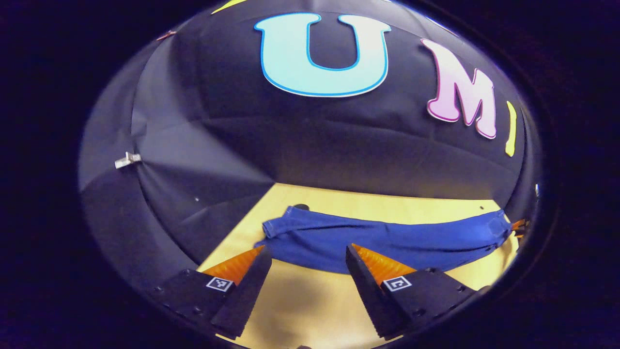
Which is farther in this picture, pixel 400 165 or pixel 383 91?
pixel 400 165

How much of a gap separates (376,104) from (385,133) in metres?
0.08

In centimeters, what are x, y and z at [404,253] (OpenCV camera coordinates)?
(22.0, 20.2, 27.0)

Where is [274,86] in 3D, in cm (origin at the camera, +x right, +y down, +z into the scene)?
(-8.1, -24.2, 29.8)

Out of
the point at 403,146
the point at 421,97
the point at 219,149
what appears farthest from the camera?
the point at 219,149

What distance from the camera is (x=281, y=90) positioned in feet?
1.00

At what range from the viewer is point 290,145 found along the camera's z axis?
43.3 centimetres

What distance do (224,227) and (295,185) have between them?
330mm

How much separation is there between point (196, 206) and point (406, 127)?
78.4 cm

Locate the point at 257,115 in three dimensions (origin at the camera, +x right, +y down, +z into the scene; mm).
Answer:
(-138, -188, 367)

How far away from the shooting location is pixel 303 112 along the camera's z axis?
342 mm

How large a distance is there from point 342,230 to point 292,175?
0.27 metres

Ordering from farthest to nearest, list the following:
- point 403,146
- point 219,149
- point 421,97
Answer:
point 219,149 > point 403,146 > point 421,97

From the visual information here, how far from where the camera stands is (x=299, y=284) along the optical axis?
227mm

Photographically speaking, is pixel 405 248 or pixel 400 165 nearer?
pixel 405 248

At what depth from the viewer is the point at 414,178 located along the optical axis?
41.0 centimetres

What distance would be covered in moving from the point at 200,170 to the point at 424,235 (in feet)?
2.50

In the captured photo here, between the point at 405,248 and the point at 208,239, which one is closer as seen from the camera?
the point at 405,248

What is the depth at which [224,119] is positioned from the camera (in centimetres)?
38.8

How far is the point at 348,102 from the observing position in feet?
0.98

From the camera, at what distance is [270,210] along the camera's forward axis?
45.2cm

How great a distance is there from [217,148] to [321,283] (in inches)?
21.34

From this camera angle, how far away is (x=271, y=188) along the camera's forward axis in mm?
569
